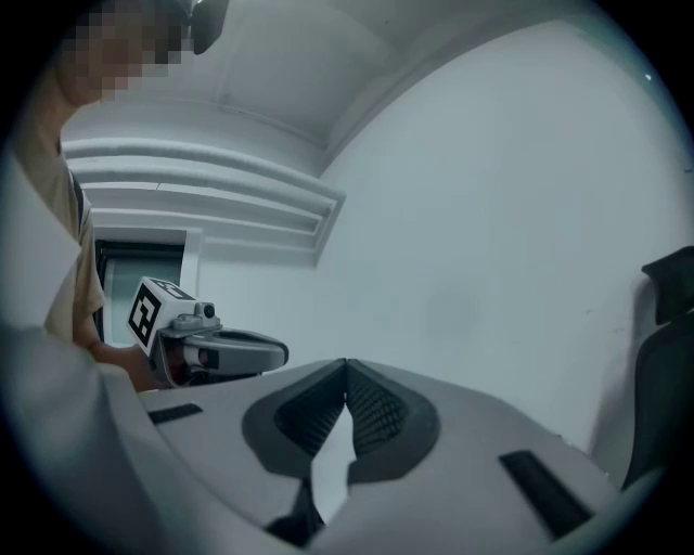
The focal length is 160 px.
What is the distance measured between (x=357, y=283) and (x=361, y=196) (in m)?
0.582

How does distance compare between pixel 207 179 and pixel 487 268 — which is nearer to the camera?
pixel 487 268

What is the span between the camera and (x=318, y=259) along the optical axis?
144.1 cm

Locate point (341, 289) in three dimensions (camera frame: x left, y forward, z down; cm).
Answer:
(5.2, 115.6, 9.4)

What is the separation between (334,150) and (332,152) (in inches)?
1.53

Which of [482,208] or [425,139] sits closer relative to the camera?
[482,208]

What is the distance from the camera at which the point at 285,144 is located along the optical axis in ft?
4.676

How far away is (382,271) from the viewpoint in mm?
875

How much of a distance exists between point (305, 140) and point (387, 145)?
133.3 cm

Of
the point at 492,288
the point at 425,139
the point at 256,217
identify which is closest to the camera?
the point at 492,288

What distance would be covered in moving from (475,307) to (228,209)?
1.648m

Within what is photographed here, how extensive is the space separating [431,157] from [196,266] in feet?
5.011

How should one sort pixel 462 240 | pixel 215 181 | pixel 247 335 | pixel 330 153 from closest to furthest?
pixel 247 335 < pixel 462 240 < pixel 215 181 < pixel 330 153

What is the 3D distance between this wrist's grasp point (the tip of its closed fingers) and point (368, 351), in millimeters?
912

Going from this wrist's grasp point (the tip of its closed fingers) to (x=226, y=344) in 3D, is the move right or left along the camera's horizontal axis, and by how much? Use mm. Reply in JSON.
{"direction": "left", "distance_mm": 113}

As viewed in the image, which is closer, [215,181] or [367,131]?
[215,181]

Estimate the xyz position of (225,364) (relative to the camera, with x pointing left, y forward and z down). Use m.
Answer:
(0.120, 0.125, 0.085)

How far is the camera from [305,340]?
1305 mm

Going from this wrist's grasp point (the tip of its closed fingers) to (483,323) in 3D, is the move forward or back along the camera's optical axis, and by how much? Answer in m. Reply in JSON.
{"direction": "forward", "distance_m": 0.378}

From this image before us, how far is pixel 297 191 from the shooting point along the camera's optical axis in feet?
3.692

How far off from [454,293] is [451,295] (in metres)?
0.016

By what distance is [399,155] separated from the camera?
2.601ft

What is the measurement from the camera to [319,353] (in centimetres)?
135.0

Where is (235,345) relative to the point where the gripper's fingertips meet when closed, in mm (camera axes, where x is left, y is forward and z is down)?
(103, 28, 14)

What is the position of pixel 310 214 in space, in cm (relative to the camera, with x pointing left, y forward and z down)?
(34.5, 142.5, -57.6)

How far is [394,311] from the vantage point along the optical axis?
0.801 m

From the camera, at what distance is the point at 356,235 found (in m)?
1.060
